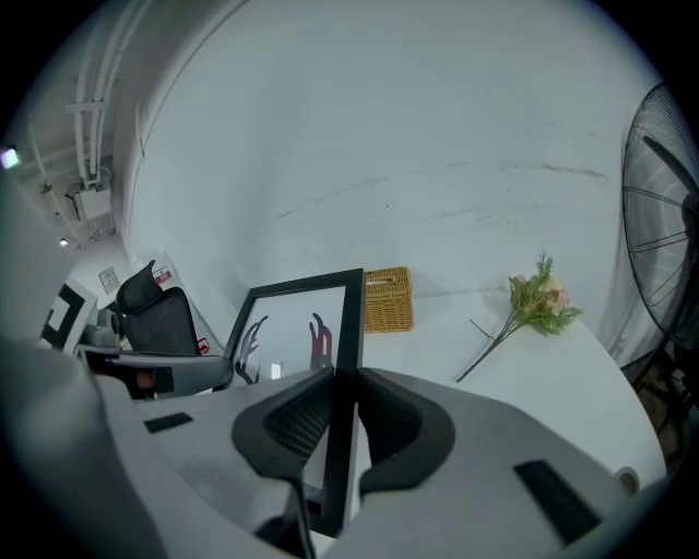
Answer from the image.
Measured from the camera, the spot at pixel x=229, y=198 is 0.471 metres away.
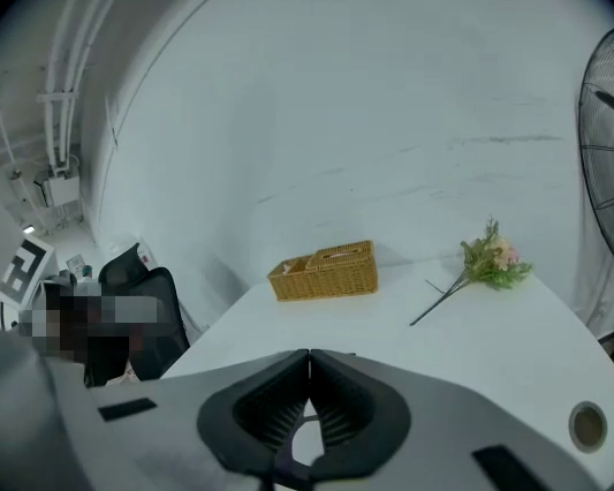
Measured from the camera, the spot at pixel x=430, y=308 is 0.259 metres away.
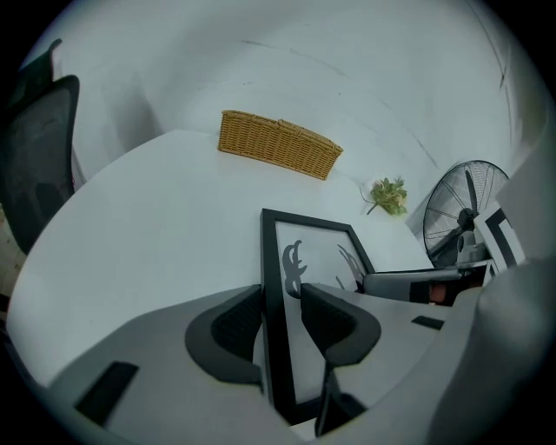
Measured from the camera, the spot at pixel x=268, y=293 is 0.109 metres away.
